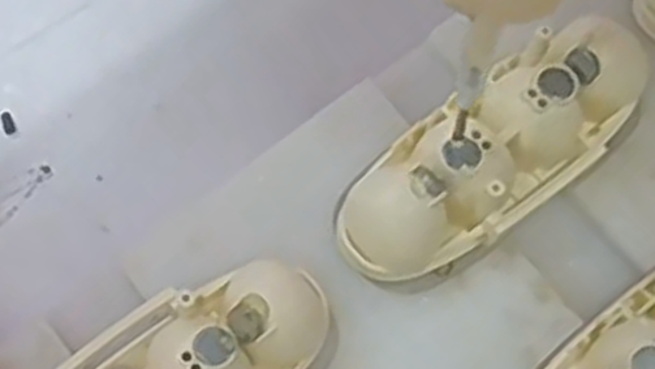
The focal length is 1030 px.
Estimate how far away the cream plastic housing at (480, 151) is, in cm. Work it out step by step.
Edges: (351, 260), (641, 42)
True size ≈ 6.3 cm
Size in the image = √((641 - 351)² + (260 - 42)²) = 363 px
Distance from the camera = focal length · true size / size in the image = 1030 · 6.3 / 363 = 17.9 cm
